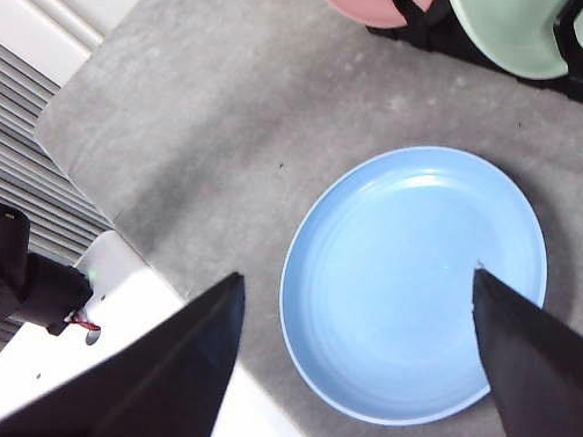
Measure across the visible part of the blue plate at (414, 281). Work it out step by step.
True size ≈ 19.8 cm
Opposite edges: (333, 407), (485, 161)
Apparent size = sqrt((485 - 333)^2 + (407 - 161)^2) = 289 px
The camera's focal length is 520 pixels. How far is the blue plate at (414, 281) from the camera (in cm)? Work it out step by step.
Depth = focal length * true size / apparent size = 520 * 19.8 / 289 = 35.6 cm
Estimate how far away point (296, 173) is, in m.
0.500
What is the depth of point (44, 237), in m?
1.588
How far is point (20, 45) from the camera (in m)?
1.362
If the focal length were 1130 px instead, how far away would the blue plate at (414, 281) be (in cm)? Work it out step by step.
Depth = focal length * true size / apparent size = 1130 * 19.8 / 289 = 77.4 cm
